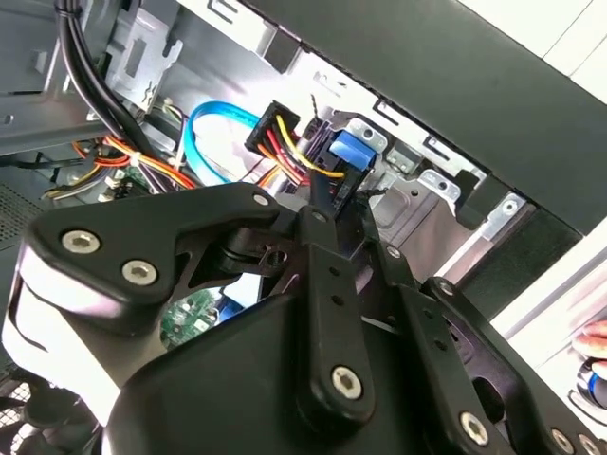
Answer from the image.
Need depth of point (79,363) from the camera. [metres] 0.067 metres
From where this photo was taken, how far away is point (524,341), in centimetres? 33.6 centimetres
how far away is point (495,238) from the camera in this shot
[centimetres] 14.2 centimetres
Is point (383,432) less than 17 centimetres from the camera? yes
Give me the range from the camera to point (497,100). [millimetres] 122 millimetres
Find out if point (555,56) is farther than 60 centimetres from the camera no
